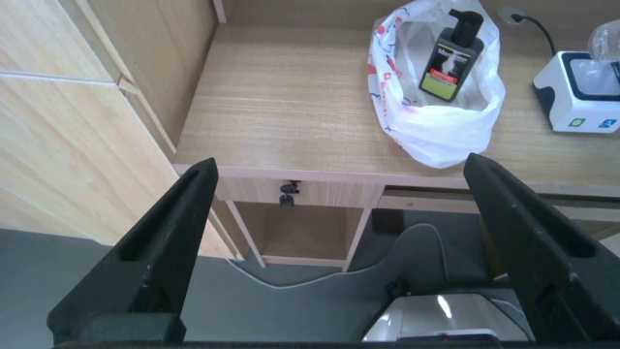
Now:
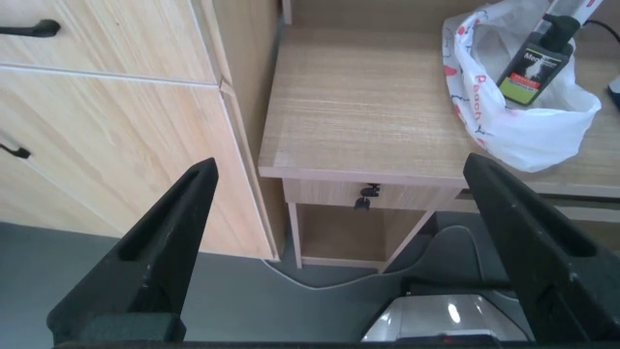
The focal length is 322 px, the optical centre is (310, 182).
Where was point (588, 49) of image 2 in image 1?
[521, 45]
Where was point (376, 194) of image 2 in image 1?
[296, 191]
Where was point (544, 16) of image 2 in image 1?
[451, 12]
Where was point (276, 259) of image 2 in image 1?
[239, 258]
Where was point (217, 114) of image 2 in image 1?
[125, 112]
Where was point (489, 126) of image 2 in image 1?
[393, 123]
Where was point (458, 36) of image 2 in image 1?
[378, 35]
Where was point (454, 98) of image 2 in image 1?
[372, 95]
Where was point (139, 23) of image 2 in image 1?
[15, 20]
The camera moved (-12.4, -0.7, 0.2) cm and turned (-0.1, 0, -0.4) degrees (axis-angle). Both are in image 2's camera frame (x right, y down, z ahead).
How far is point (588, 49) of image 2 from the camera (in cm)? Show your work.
In image 1: (521, 45)
Lens distortion: small
Corrected for the turn = (521, 45) rotated by (0.1, 0, 0.4) degrees = (522, 46)
Parallax in x = 522 - 588 = -66 px
Pixels from centre = 522 - 310 = 212 px
Depth = (focal length · move right - pixels from centre · move ahead) / parallax = (322 · (-12.4) - 212 · 0.2) / (-66) = (-3992.8 - 42.4) / (-66) = -4035.2 / (-66) = 61.1 cm
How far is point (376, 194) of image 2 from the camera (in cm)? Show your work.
In image 1: (296, 191)
Lens distortion: small
Corrected for the turn = (296, 191) rotated by (0.1, 0, 0.4) degrees = (296, 190)
Parallax in x = 296 - 376 = -80 px
Pixels from centre = 296 - 310 = -14 px
Depth = (focal length · move right - pixels from centre · move ahead) / parallax = (322 · (-12.4) - (-14) · 0.2) / (-80) = (-3992.8 - (-2.8)) / (-80) = -3990 / (-80) = 49.9 cm
